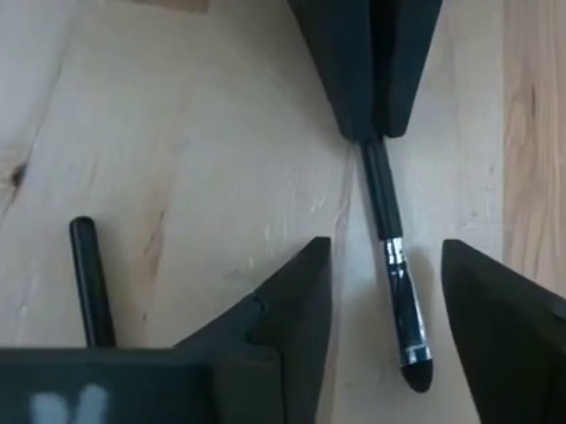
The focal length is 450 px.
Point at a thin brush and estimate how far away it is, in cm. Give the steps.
Location: (415, 355)
Endpoints: (371, 140), (422, 392)
Size in pixels = sqrt((422 - 371)^2 + (392 - 140)^2) = 257 px
Actual size: about 6.0 cm
Depth = focal length * actual size / size in pixels = 450 * 6.0 / 257 = 10.5 cm
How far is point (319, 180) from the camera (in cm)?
11.1
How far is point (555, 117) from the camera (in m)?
0.131
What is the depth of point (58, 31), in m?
0.104
